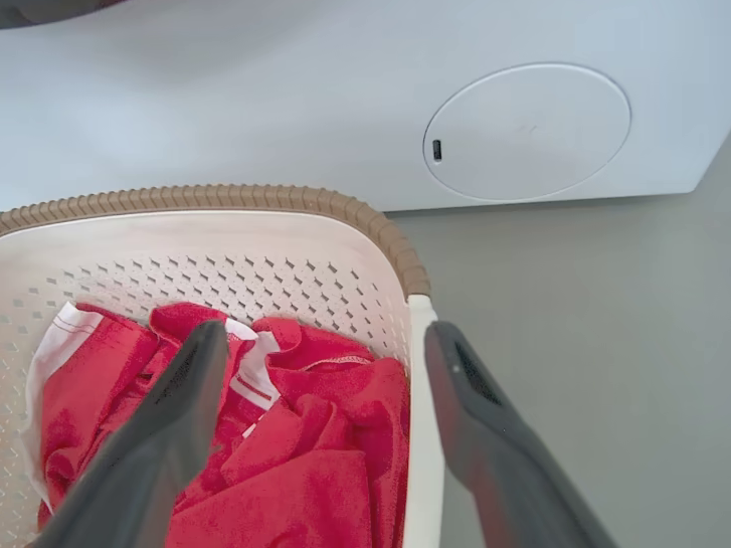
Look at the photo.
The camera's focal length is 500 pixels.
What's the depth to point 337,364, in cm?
25.5 cm

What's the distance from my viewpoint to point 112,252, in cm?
24.1 cm

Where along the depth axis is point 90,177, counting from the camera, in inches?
12.4 in

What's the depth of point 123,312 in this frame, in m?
0.272 m

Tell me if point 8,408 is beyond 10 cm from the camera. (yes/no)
yes

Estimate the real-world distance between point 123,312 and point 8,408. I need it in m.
0.078 m

